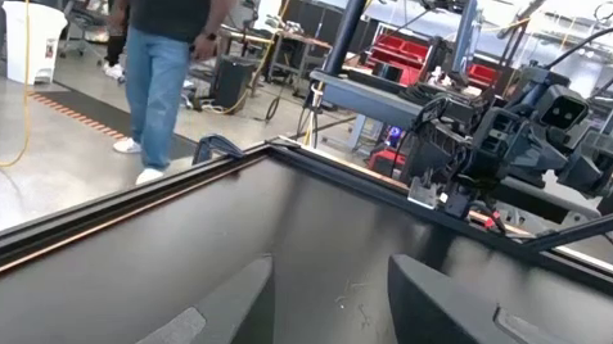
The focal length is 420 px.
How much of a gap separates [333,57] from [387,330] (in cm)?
92.8

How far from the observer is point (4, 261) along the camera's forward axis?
0.321 meters

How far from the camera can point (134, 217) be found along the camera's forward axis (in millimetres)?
453

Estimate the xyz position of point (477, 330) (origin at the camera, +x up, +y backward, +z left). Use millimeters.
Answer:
(-25, -65, -27)

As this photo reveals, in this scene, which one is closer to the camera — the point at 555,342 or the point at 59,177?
the point at 555,342

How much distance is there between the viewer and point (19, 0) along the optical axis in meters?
3.640

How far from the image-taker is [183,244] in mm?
432

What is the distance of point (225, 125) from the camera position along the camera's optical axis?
4.246 m

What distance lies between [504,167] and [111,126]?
319.3 centimetres

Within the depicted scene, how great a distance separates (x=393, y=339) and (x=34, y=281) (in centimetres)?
31.3

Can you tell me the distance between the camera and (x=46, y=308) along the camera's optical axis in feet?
0.964

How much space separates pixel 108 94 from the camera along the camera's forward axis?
4.043 meters

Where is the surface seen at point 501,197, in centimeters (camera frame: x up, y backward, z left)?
(-6.4, -106.2, -49.4)

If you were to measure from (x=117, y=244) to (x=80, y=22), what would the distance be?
17.843 ft

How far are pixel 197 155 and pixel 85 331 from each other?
0.446 metres

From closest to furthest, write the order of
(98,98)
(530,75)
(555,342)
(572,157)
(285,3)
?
(555,342)
(572,157)
(530,75)
(98,98)
(285,3)

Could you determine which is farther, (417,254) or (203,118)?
(203,118)

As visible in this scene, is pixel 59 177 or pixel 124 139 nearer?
pixel 59 177

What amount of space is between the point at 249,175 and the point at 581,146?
479 mm

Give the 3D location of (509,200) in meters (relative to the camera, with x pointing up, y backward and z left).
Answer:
(-0.074, -1.057, -0.512)

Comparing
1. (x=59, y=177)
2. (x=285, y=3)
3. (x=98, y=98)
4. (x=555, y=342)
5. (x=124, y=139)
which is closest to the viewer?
(x=555, y=342)

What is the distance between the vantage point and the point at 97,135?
3001mm

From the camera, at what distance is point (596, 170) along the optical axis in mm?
529
